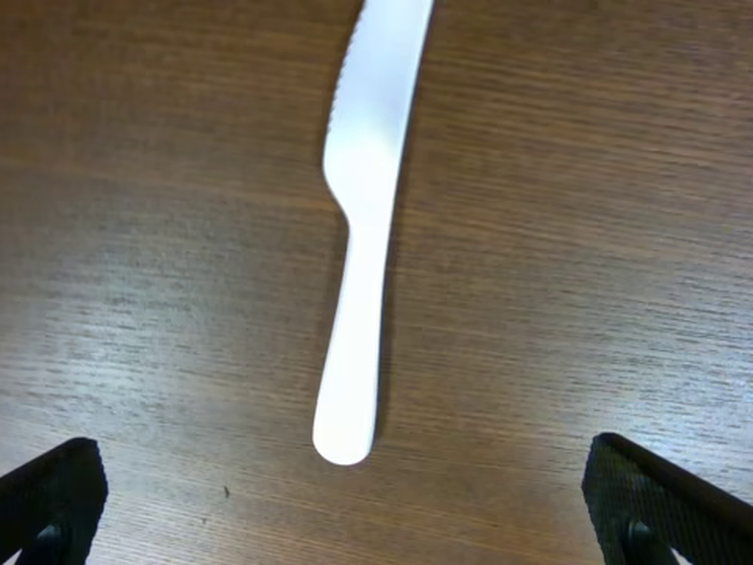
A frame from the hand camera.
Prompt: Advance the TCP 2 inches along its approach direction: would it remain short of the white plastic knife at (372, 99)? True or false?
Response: true

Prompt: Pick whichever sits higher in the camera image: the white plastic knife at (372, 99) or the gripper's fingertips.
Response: the white plastic knife at (372, 99)

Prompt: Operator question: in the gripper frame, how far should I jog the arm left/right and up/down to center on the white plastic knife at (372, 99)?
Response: right by 0.3 inches, up by 2.2 inches

